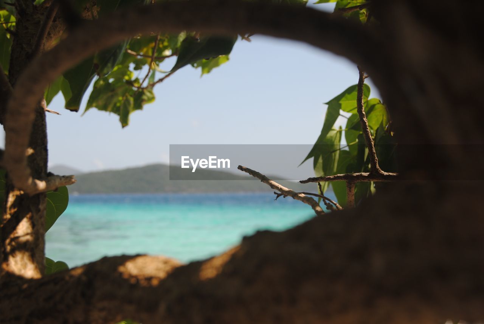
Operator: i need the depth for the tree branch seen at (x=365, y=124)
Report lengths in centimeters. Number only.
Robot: 108.5
